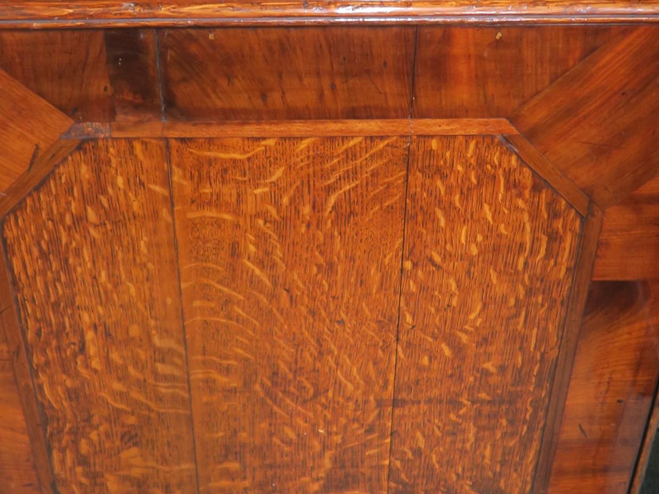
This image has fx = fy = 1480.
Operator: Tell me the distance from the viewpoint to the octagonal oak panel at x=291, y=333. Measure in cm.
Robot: 95.8 centimeters
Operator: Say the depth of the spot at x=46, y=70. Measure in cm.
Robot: 85.0 centimeters
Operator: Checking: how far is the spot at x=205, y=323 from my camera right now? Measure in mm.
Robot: 954 millimeters
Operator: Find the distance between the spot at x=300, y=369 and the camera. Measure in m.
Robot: 0.975 meters
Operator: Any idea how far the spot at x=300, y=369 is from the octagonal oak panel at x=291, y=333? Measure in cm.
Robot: 3.2 centimeters
